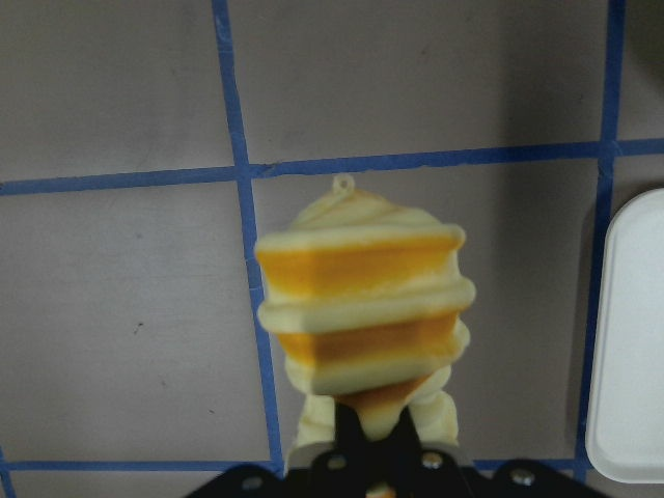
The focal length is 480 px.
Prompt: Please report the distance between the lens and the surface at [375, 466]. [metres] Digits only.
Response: 0.133

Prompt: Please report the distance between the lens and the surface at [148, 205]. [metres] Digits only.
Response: 0.341

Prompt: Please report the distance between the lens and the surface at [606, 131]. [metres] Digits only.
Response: 0.304

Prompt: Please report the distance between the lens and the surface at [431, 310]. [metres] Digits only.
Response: 0.125

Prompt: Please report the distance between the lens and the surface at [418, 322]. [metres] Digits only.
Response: 0.126

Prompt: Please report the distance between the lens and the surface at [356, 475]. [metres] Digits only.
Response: 0.109

